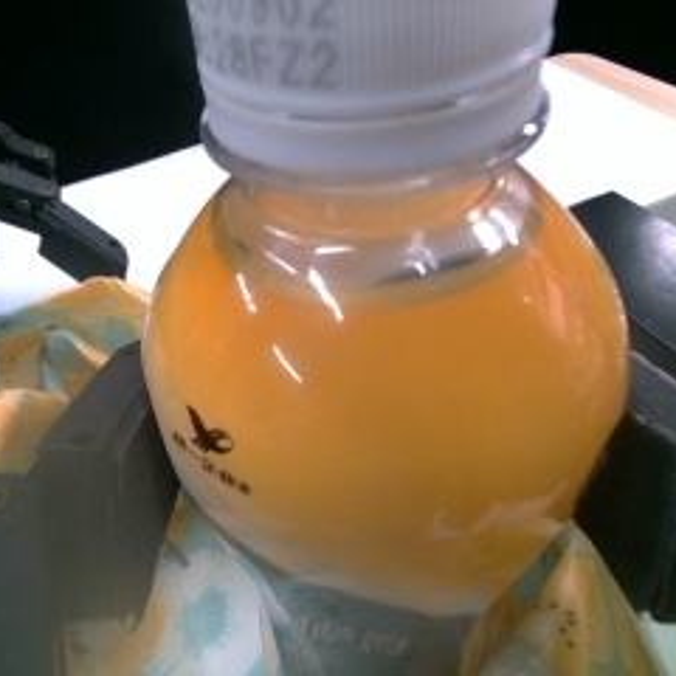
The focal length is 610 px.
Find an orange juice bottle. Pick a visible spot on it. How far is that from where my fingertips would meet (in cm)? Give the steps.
Where the fingertips would meet: at (357, 372), depth ≈ 11.2 cm
Orange juice bottle: at (387, 364), depth ≈ 6.0 cm
Ahead = object depth - fingertip depth = 6.0 - 11.2 = -5.2 cm
Right of the fingertips ≈ -0.1 cm
Down from the fingertips ≈ -0.4 cm
Total distance = sqrt(ahead^2 + right^2 + down^2) = sqrt((-5.2)^2 + (-0.1)^2 + (-0.4)^2) = 5.2 cm
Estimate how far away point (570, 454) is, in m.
0.067
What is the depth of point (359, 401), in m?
0.060
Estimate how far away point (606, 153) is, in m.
0.375
